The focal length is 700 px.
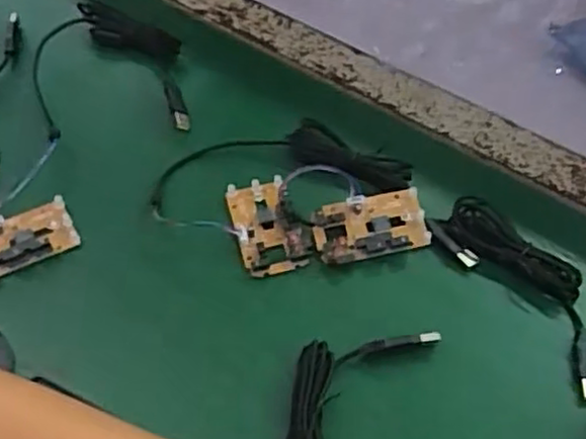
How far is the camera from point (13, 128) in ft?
1.946

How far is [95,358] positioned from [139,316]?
3.8 cm

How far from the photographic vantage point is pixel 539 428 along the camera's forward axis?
416mm

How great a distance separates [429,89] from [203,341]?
290 mm

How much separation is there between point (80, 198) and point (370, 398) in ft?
0.854

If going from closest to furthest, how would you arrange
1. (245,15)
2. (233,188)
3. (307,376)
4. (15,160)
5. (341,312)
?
1. (307,376)
2. (341,312)
3. (233,188)
4. (15,160)
5. (245,15)

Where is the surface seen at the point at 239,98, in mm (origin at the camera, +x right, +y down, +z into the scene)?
(-44, -102, 604)

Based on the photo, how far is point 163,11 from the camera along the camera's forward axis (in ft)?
2.204

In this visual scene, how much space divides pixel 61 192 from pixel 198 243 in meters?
0.116

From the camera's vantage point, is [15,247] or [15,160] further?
[15,160]

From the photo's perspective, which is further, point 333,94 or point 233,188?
point 333,94

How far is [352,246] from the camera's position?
0.490 metres

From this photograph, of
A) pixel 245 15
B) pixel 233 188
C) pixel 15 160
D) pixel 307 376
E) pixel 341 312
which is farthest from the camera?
pixel 245 15

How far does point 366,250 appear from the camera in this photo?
490 millimetres

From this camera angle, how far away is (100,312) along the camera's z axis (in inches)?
19.26

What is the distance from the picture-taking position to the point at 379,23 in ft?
2.151

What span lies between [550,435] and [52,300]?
0.335 m

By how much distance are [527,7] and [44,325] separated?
0.512m

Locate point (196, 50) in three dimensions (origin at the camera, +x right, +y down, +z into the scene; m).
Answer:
(-0.084, -0.150, 0.639)

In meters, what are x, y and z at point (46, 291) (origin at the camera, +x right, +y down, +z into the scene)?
(-0.165, 0.049, 0.495)

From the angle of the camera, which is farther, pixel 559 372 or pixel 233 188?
pixel 233 188

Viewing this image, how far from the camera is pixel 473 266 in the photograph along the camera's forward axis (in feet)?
1.583

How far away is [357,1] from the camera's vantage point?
2.228ft
